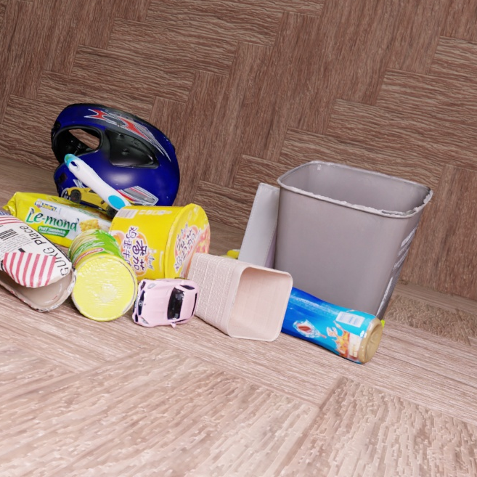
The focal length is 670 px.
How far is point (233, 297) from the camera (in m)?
0.814
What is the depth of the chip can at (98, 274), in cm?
79.9
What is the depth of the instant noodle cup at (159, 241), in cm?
96.4
